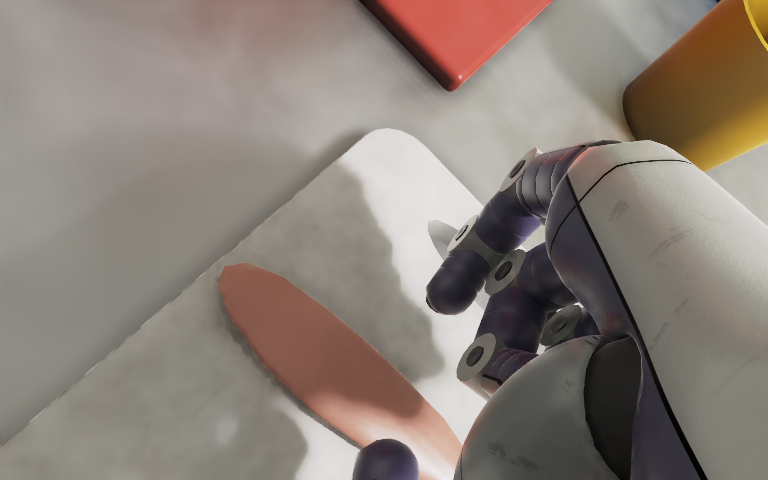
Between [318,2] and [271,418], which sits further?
[318,2]

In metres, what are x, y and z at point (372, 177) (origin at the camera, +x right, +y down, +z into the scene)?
(-0.004, -0.022, 0.235)

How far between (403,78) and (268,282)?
0.405 feet

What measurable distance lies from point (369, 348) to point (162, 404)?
6.0 centimetres

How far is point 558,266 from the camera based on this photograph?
125 mm

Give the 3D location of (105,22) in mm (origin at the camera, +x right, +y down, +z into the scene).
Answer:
(-93, -73, 223)

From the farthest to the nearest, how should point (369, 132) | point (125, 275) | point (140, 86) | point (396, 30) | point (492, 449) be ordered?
point (396, 30) > point (369, 132) > point (140, 86) > point (125, 275) > point (492, 449)

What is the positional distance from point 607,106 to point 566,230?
0.787 feet

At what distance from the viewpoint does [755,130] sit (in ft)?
0.993

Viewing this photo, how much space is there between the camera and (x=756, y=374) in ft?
0.247

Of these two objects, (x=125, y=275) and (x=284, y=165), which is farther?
(x=284, y=165)

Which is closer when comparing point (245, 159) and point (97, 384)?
point (97, 384)

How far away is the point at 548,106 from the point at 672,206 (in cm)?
21.9

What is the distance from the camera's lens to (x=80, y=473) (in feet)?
0.516

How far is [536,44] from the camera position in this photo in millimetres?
332

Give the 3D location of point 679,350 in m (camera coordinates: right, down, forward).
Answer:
(0.038, 0.014, 0.085)

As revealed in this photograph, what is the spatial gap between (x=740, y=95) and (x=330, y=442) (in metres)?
0.233

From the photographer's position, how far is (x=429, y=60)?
11.00 inches

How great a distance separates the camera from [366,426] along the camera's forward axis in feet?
0.618

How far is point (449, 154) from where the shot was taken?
0.273 m

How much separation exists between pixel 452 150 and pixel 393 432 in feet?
0.415

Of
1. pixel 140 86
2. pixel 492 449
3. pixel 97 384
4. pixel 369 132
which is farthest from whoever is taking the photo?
pixel 369 132

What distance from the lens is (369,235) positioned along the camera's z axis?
224 mm
